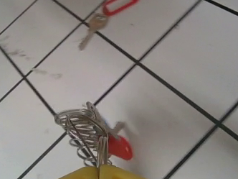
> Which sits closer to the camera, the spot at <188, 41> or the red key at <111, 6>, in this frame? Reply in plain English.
That's the spot at <188, 41>.
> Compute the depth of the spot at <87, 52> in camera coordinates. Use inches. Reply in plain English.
It's roughly 12.7 inches from the lens.
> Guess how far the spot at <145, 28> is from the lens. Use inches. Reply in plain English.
12.3 inches, roughly.
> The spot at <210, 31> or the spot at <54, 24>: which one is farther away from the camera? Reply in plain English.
The spot at <54, 24> is further away.
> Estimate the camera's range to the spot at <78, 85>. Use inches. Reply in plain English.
The camera is 12.1 inches from the spot at <78, 85>.
